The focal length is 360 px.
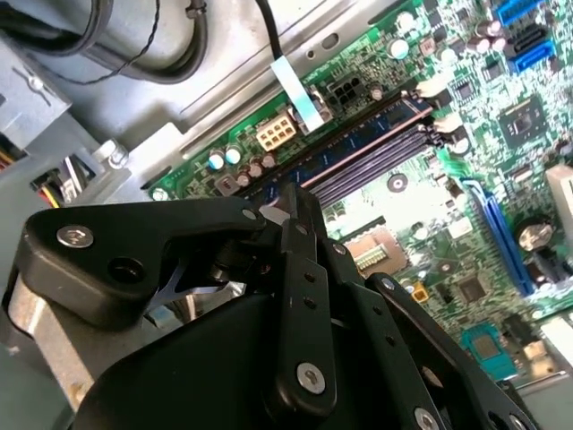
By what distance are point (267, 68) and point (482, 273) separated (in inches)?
7.67

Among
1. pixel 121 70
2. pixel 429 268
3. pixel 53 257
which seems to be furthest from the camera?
pixel 429 268

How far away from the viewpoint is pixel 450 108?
18.6 cm

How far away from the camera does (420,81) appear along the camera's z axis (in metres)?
0.18

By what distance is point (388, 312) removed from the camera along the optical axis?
0.306 feet

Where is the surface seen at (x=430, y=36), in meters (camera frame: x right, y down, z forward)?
(0.069, -0.086, 0.169)

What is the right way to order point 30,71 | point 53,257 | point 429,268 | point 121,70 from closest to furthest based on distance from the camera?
point 53,257
point 30,71
point 121,70
point 429,268

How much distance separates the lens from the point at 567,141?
0.20 meters

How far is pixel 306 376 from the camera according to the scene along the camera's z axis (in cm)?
6.2

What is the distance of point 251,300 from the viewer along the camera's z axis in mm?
86

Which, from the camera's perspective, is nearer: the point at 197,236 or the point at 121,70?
the point at 197,236

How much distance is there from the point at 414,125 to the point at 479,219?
0.08 metres

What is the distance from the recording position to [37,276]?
0.06 metres

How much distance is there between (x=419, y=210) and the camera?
217mm

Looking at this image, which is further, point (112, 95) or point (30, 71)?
point (112, 95)

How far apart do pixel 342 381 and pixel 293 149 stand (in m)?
0.14

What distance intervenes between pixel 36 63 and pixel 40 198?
5.3 cm

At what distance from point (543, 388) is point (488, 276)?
0.08 m

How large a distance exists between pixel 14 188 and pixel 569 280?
1.076 ft

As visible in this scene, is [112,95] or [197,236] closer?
[197,236]

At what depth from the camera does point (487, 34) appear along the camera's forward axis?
0.529 ft

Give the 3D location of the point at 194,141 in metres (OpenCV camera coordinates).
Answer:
(-0.051, -0.041, 0.200)

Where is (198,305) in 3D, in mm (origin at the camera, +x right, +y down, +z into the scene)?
(-61, 63, 247)
